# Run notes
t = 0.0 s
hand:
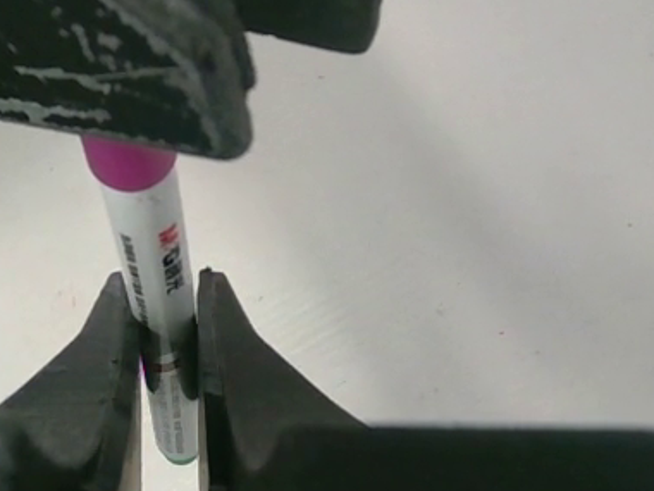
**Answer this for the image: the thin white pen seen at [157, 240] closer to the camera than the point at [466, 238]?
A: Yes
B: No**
A

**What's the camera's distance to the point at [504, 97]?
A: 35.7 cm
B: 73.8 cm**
A

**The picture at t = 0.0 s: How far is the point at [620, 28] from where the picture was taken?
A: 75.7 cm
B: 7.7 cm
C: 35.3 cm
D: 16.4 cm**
C

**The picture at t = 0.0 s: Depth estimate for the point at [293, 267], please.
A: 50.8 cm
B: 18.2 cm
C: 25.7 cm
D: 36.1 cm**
D

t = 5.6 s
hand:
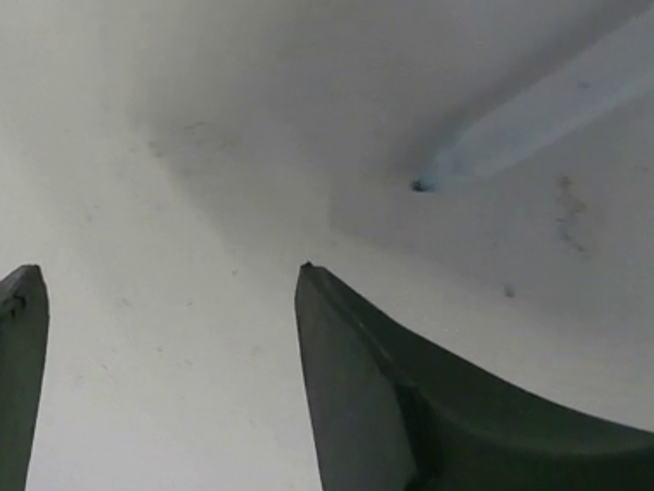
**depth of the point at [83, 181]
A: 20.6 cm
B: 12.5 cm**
A

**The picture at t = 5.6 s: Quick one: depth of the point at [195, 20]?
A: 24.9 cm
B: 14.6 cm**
B

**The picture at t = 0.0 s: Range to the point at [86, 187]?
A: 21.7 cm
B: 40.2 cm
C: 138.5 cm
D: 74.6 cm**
B

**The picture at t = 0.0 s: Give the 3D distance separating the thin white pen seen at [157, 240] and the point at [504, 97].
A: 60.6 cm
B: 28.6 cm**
B

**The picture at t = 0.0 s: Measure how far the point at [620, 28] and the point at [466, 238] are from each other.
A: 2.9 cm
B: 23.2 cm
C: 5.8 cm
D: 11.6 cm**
D

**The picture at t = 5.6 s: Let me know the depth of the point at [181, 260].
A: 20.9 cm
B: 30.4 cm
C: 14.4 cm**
A

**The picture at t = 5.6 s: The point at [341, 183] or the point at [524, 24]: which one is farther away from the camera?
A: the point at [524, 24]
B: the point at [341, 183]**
B

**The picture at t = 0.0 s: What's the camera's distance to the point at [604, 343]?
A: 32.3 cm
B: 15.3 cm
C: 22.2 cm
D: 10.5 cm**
A

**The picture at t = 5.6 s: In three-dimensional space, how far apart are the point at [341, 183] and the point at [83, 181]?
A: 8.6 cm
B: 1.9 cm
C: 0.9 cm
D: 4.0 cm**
A

